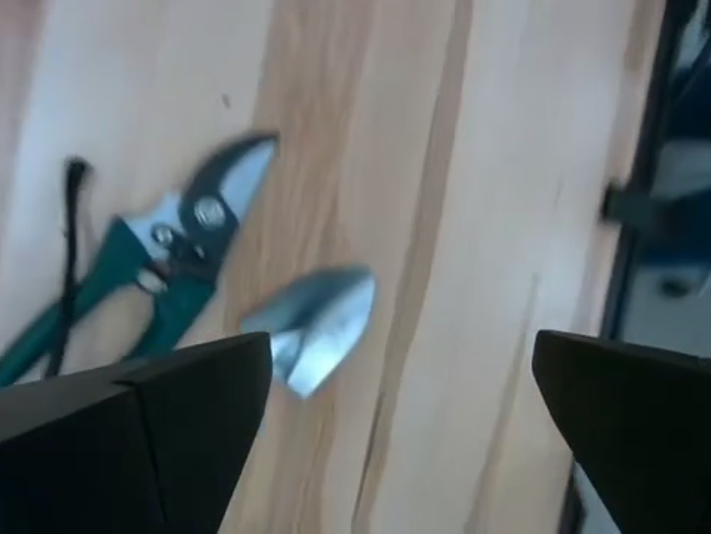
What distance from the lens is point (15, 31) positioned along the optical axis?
0.629 ft

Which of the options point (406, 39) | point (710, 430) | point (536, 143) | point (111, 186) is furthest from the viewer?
point (536, 143)

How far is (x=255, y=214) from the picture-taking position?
22.7 centimetres

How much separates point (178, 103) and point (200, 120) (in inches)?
0.46

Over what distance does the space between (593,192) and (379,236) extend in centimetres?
14.3

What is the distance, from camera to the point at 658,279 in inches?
12.36

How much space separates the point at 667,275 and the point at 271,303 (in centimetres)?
26.4

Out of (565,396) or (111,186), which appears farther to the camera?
(111,186)

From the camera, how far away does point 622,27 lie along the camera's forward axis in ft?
0.95

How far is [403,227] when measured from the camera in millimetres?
252

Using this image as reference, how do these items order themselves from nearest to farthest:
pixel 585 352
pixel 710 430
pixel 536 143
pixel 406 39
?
pixel 710 430 → pixel 585 352 → pixel 406 39 → pixel 536 143

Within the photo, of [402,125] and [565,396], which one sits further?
[402,125]

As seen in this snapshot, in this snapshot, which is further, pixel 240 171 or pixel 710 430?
pixel 240 171

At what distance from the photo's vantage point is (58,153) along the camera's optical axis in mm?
199

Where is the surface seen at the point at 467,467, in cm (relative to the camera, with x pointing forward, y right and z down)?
(27.6, 6.5, 11.7)

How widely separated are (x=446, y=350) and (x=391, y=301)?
0.04 meters

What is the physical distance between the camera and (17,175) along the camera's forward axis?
195 mm

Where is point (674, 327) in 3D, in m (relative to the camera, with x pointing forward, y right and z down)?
(0.322, 0.219, 0.041)

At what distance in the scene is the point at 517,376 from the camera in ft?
0.93

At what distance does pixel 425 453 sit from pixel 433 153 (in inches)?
6.48

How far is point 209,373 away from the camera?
80 mm

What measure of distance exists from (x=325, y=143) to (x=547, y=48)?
0.476 ft

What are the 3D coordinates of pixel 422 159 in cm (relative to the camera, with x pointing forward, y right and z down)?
(25.3, 3.6, -5.6)
